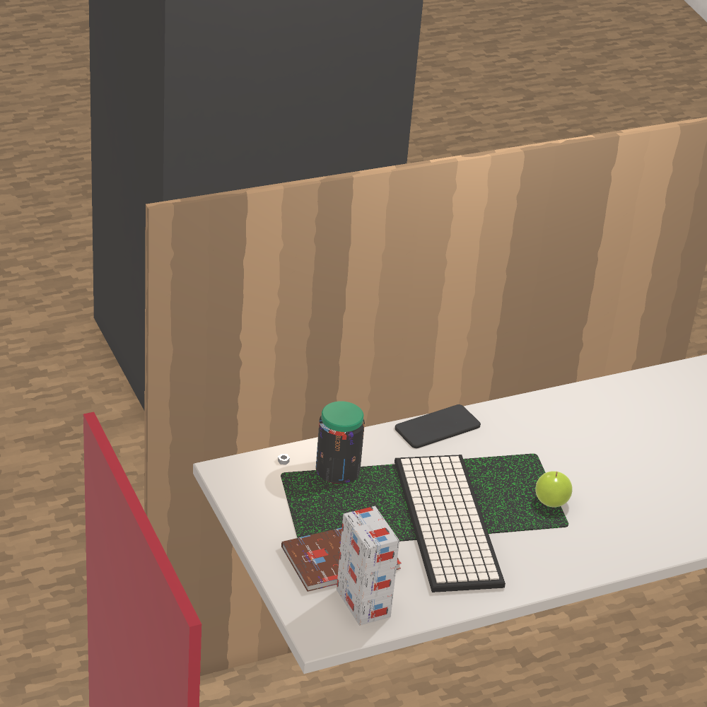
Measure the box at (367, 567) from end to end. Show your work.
Physical size ~ 20.2 cm
Opposite edges: (362, 624), (373, 506)
Size in the image = sqrt((373 - 362)**2 + (624 - 506)**2) = 119 px
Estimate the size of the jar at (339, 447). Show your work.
Physical size ~ 15.3 cm
Opposite edges: (337, 483), (343, 401)
Size in the image = sqrt((343 - 337)**2 + (483 - 401)**2) = 82 px
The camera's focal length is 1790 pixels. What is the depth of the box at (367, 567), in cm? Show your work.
Depth = focal length * physical size / size in the image = 1790 * 20.2 / 119 = 303.8 cm
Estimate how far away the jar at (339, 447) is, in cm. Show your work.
Depth = focal length * physical size / size in the image = 1790 * 15.3 / 82 = 334.0 cm
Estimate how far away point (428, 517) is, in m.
3.23
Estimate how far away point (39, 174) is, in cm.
579.1
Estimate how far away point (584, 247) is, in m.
3.76
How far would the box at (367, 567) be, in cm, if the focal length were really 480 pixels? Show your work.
Depth = focal length * physical size / size in the image = 480 * 20.2 / 119 = 81.5 cm
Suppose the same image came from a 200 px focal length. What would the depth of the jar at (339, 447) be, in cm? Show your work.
Depth = focal length * physical size / size in the image = 200 * 15.3 / 82 = 37.3 cm
